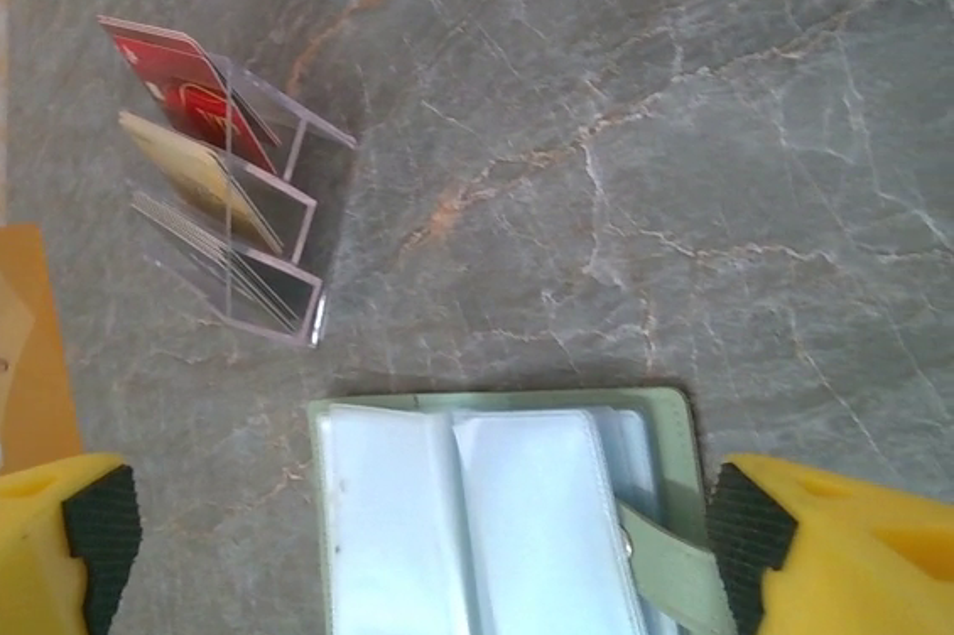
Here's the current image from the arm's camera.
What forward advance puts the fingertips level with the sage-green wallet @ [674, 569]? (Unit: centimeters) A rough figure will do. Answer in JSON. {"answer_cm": 4}
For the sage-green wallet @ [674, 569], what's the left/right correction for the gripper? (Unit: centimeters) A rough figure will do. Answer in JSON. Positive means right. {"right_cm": 6}
